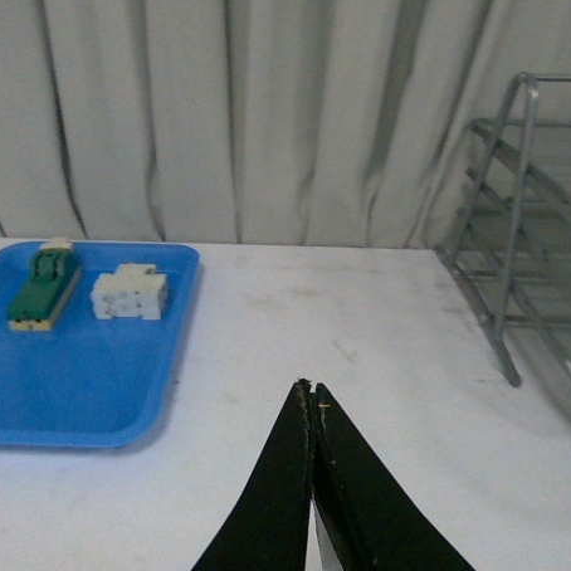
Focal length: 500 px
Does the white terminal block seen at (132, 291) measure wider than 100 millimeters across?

no

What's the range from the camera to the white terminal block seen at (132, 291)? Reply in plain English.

Seen from the camera, the white terminal block seen at (132, 291) lies at a depth of 55.8 centimeters.

